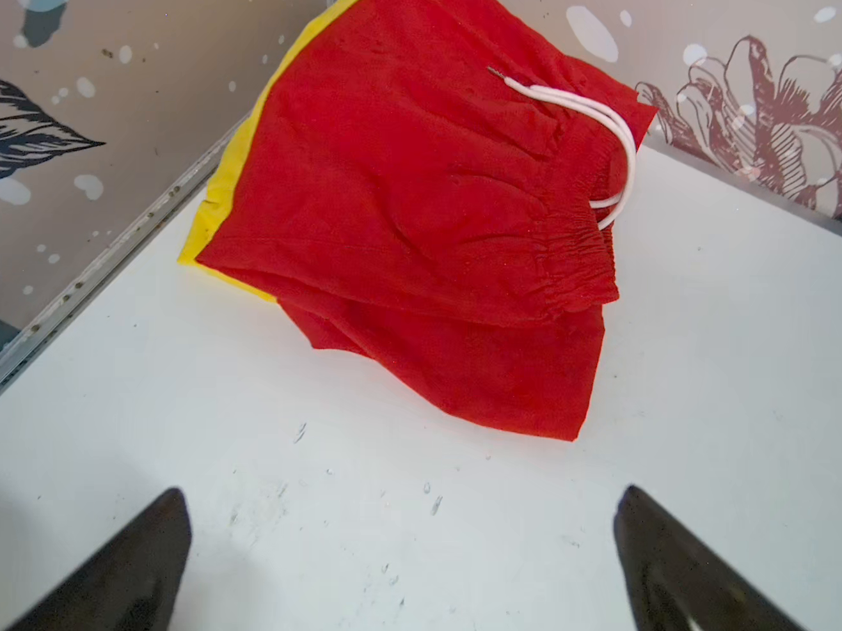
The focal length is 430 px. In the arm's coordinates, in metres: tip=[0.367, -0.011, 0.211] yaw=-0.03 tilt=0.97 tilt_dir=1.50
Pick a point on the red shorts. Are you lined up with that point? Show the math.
Red shorts: at (403, 188)
Going straight down, the gripper lands at: (371, 515)
Gap right in the picture ≈ 0.016 m
Gap up in the picture ≈ 0.182 m
Picture right, in the arm's axes = (cos(yaw), sin(yaw)) = (cos(-0.03), sin(-0.03)) = (1.000, -0.030)
Picture up, in the arm's axes = (-sin(yaw), cos(yaw)) = (0.030, 1.000)
Move = gap right · picture right + gap up · picture up = 0.016 · (1.000, -0.030) + 0.182 · (0.030, 1.000) = (0.021, 0.182) m
Target = tip + move = (0.367, -0.011) + (0.021, 0.182) = (0.388, 0.171) m
Distance to move = √(0.021² + 0.182²) = 0.183 m
Lined up (within 0.02 m)? 0.183 ≥ 0.02, so no
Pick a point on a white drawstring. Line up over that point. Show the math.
White drawstring: at (561, 98)
Going straight down, the gripper lands at: (371, 515)
Gap right in the picture ≈ 0.127 m
Gap up in the picture ≈ 0.243 m
Picture right, in the arm's axes = (cos(yaw), sin(yaw)) = (cos(-0.03), sin(-0.03)) = (1.000, -0.030)
Picture up, in the arm's axes = (-sin(yaw), cos(yaw)) = (0.030, 1.000)
Move = gap right · picture right + gap up · picture up = 0.127 · (1.000, -0.030) + 0.243 · (0.030, 1.000) = (0.134, 0.239) m
Target = tip + move = (0.367, -0.011) + (0.134, 0.239) = (0.501, 0.228) m
Distance to move = √(0.134² + 0.239²) = 0.274 m
Lined up already (within 0.02 m)? 0.274 ≥ 0.02, so no
